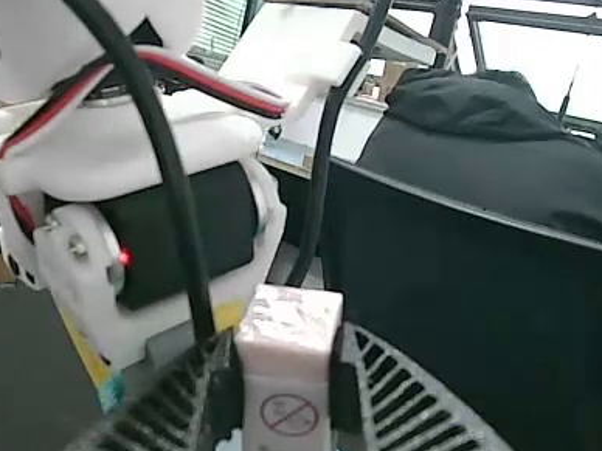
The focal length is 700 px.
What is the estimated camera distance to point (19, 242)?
184mm

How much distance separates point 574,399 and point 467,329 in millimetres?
126

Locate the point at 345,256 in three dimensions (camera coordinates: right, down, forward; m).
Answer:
(0.054, 0.038, 0.846)

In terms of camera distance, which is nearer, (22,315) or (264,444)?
(264,444)

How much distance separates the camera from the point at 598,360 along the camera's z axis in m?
0.66

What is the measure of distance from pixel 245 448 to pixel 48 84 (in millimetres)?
96

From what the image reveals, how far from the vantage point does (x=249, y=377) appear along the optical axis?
12.6 cm

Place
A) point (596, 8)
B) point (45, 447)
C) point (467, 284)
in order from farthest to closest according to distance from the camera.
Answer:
point (596, 8) > point (467, 284) > point (45, 447)

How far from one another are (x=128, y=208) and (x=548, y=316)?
58.8 cm

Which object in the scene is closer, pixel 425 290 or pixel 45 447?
pixel 45 447

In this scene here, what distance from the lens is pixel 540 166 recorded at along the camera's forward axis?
818mm

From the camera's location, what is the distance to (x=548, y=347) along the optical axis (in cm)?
68.4

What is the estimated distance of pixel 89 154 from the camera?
0.548 feet

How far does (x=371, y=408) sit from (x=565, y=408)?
657 millimetres

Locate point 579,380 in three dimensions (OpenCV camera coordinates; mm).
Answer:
(275, 153, 674)

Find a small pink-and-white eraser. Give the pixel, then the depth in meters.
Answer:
(287, 420), 0.130 meters

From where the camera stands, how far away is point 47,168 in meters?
0.17

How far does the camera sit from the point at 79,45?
162mm
